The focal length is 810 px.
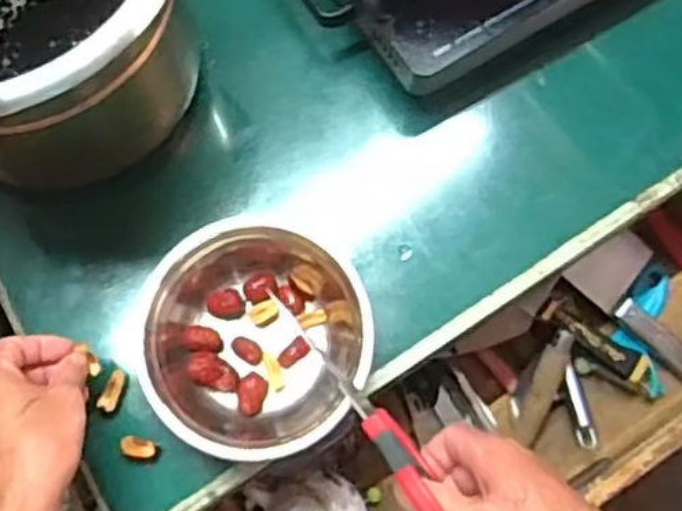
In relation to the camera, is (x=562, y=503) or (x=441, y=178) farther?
(x=441, y=178)

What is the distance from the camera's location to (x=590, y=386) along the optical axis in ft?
2.572

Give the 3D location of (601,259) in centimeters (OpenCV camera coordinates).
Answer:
(24.2, 0.0, 77.8)

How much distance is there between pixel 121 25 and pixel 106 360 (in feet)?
0.835

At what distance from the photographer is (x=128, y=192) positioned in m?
0.652

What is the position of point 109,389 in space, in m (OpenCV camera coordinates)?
(-0.174, 0.097, 0.611)

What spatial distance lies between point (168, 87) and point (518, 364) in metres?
0.405

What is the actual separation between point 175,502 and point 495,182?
0.345 metres

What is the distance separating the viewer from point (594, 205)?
662 mm

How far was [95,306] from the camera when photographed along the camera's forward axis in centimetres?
62.5

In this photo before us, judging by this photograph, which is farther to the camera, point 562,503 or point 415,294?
point 415,294

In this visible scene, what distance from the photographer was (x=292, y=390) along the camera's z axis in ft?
2.026

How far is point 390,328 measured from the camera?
2.049 feet

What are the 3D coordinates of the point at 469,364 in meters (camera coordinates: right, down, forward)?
(0.118, 0.097, 0.786)

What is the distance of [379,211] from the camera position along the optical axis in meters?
0.650

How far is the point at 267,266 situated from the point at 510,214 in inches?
7.80

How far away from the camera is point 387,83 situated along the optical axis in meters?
0.692

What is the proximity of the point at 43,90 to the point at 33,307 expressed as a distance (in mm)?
203

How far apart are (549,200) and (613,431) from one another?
24.9 centimetres

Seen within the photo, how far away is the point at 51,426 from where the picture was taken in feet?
1.621
